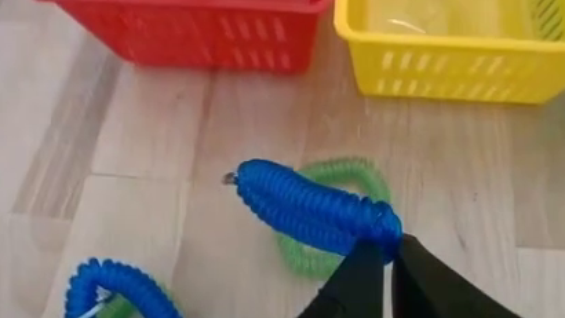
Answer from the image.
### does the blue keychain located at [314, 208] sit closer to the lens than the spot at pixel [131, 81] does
Yes.

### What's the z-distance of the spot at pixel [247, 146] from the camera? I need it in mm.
It's about 201 millimetres away.

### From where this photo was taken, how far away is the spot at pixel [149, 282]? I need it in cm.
I'd estimate 16 centimetres.

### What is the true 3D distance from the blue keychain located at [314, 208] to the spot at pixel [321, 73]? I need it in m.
I get 0.12 metres.

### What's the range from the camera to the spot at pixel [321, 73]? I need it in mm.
Roughly 215 millimetres.

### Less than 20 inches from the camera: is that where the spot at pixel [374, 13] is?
Yes.

